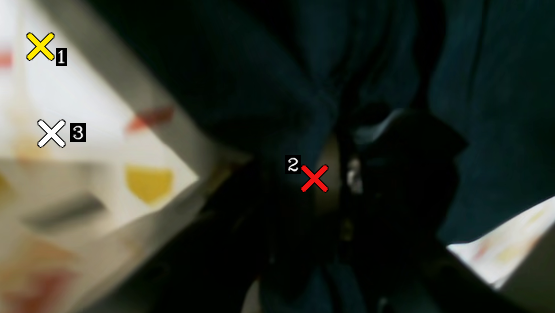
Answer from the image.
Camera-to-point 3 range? 8.0 cm
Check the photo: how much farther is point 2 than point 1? 2.0 cm
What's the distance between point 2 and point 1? 7.5 cm
